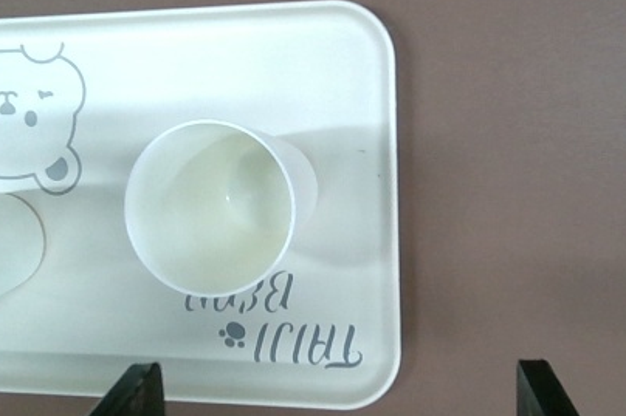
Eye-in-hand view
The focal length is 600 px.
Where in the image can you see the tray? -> (343, 73)
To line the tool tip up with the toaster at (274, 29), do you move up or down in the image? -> I don't see a toaster.
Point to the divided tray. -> There isn't a divided tray in this view.
